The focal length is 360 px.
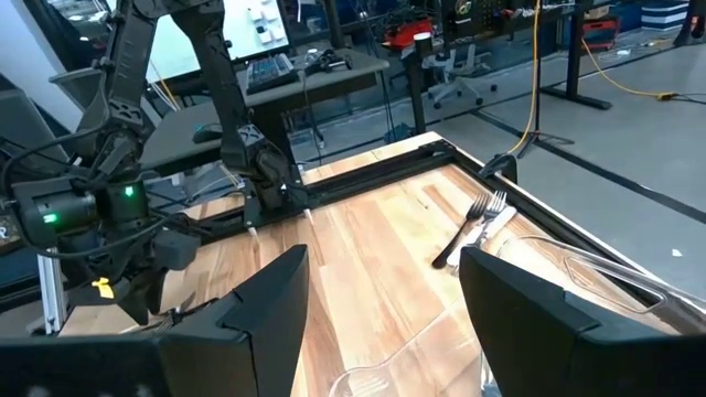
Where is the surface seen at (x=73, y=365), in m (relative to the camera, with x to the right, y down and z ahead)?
(-0.028, 0.016, 0.034)

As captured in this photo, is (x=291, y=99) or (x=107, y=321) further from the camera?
(x=291, y=99)

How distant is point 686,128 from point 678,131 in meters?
0.071

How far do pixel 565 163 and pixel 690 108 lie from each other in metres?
1.108

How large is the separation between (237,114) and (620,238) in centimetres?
173.8

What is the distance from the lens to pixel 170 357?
0.037m

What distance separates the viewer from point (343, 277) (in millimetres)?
512

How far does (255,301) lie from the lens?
0.068 m

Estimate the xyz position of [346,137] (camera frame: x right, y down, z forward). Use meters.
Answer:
(-0.120, -0.564, 3.324)

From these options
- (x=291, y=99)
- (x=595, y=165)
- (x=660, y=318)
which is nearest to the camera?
(x=660, y=318)

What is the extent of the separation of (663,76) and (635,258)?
2.471 meters

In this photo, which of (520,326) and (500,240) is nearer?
(520,326)

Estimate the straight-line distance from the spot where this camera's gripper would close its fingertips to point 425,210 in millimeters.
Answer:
511

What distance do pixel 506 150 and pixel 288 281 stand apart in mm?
2675

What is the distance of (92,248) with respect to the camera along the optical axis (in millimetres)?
428

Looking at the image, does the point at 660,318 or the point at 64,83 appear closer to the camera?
the point at 660,318

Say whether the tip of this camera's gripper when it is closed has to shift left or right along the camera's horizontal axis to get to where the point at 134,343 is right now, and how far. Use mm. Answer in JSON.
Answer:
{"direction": "left", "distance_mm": 33}

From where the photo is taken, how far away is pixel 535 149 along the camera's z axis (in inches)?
96.39

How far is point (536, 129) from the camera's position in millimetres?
2537

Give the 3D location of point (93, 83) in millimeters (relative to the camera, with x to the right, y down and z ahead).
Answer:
(-1336, -574, 1768)

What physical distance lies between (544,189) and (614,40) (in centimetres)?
290.7

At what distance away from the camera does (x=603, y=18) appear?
3.733 meters

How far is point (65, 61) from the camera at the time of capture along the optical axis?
9.626 ft

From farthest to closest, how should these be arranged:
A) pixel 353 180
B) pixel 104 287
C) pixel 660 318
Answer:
1. pixel 353 180
2. pixel 104 287
3. pixel 660 318

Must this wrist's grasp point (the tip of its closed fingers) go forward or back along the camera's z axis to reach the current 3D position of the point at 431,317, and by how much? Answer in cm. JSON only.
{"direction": "forward", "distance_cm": 31.2}

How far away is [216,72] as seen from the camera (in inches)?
21.25

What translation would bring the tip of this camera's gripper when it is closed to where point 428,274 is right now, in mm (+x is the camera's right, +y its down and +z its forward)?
(82, 84, 373)
